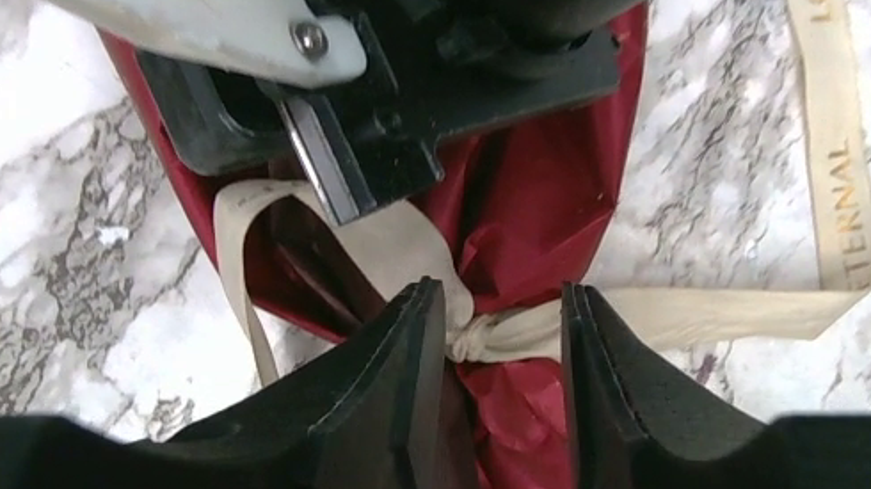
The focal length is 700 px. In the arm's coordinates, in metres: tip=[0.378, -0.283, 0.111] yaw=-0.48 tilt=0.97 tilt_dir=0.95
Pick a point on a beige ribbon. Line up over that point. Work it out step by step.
Beige ribbon: at (395, 244)
Going straight down, the gripper lands at: (474, 294)
Gap right in the picture ≈ -0.022 m
Gap up in the picture ≈ 0.014 m
Picture right, in the arm's axes = (cos(yaw), sin(yaw)) = (cos(-0.48), sin(-0.48)) = (0.887, -0.462)
Picture up, in the arm's axes = (-sin(yaw), cos(yaw)) = (0.462, 0.887)
Move = gap right × picture right + gap up × picture up = -0.022 × (0.887, -0.462) + 0.014 × (0.462, 0.887) = (-0.013, 0.023) m
Target = tip + move = (0.378, -0.283) + (-0.013, 0.023) = (0.365, -0.260) m
Distance to move = √((-0.013)² + 0.023²) = 0.026 m
Lined up to begin with (within 0.02 m)? 0.026 ≥ 0.02, so no
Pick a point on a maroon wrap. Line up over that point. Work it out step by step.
Maroon wrap: at (521, 205)
Going straight down, the gripper lands at: (474, 294)
Gap right in the picture ≈ 0.013 m
Gap up in the picture ≈ 0.025 m
Picture right, in the arm's axes = (cos(yaw), sin(yaw)) = (cos(-0.48), sin(-0.48)) = (0.887, -0.462)
Picture up, in the arm's axes = (-sin(yaw), cos(yaw)) = (0.462, 0.887)
Move = gap right × picture right + gap up × picture up = 0.013 × (0.887, -0.462) + 0.025 × (0.462, 0.887) = (0.023, 0.016) m
Target = tip + move = (0.378, -0.283) + (0.023, 0.016) = (0.401, -0.267) m
Distance to move = √(0.023² + 0.016²) = 0.028 m
Lined up to begin with (within 0.02 m)? 0.028 ≥ 0.02, so no
